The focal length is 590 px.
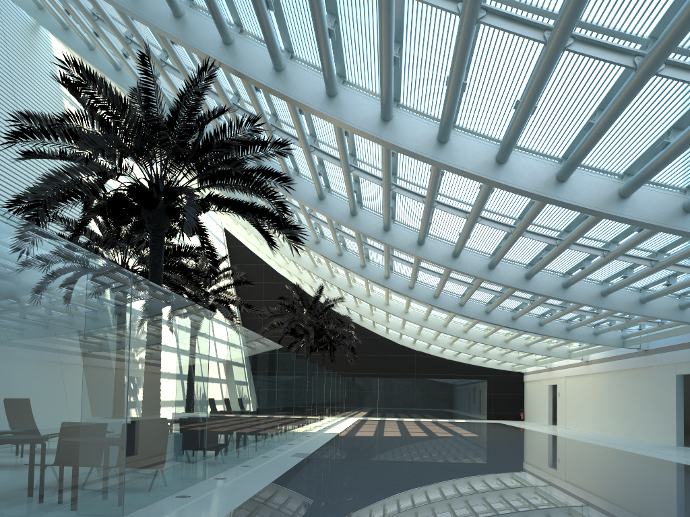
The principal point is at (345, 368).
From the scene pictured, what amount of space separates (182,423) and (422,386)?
1225 inches

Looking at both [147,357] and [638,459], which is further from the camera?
[638,459]

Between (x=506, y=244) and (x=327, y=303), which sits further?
(x=327, y=303)

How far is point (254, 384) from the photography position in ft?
40.6

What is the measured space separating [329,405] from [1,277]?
2458cm

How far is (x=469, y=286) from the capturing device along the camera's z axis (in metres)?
18.2

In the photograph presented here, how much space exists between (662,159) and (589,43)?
2.21 m

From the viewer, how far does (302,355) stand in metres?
40.4

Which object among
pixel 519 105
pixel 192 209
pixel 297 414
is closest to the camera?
pixel 519 105

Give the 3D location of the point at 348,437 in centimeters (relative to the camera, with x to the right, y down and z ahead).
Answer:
(13, 239, 2022)

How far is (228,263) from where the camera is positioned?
4044cm

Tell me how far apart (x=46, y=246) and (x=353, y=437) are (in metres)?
15.7

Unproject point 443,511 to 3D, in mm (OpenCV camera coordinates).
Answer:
(1214, 1767, 7224)

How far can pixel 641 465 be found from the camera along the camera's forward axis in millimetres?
13042

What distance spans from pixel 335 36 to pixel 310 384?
1454cm

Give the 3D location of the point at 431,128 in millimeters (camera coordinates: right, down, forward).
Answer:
(1347, -3729, 9138)

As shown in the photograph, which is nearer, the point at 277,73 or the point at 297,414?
the point at 277,73

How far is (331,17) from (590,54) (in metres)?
3.54

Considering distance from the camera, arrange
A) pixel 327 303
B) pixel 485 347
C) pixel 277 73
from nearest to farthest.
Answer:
pixel 277 73 → pixel 327 303 → pixel 485 347

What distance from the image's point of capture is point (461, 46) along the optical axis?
6.62 metres

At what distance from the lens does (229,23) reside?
958 cm

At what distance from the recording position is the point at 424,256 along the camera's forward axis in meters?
15.1

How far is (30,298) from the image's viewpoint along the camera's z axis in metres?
4.61
